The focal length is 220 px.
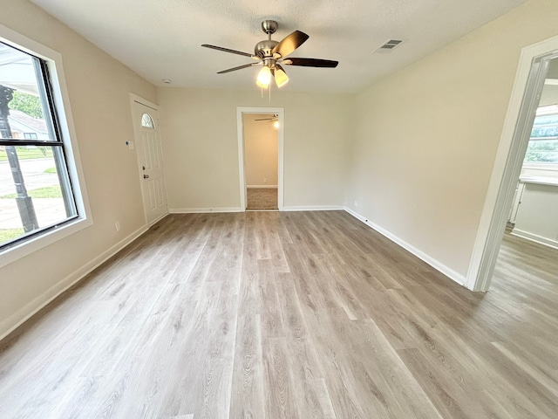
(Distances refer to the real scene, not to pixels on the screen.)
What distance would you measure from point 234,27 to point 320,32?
2.91 feet

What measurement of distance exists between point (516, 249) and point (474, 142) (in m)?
2.10

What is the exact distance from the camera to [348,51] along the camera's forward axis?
9.19ft

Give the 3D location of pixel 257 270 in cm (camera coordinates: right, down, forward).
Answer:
(-25, 72, 263)

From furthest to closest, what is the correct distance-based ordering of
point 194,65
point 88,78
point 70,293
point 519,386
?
point 194,65, point 88,78, point 70,293, point 519,386

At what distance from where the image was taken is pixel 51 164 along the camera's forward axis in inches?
86.1

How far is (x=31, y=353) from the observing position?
1.52 m

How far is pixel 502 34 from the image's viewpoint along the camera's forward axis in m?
1.97

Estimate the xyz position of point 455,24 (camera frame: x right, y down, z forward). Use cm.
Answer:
(169, -176, 213)

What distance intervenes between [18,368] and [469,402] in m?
2.71

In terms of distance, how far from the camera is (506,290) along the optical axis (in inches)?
89.4

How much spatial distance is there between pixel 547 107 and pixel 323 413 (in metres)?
5.96

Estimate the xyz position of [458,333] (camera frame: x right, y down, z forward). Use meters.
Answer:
(1.39, 0.96, 1.73)

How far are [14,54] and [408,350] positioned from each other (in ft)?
12.7

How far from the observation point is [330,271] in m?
2.64

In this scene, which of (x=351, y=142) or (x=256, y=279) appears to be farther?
(x=351, y=142)

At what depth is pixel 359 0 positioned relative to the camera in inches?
71.9

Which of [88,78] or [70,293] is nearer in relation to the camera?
[70,293]

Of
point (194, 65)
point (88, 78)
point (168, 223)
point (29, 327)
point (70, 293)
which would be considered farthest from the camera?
point (168, 223)

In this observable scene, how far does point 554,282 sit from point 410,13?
3120 millimetres

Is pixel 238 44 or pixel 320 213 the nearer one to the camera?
pixel 238 44

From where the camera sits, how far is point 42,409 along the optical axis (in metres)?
1.18

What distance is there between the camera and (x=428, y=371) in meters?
1.43
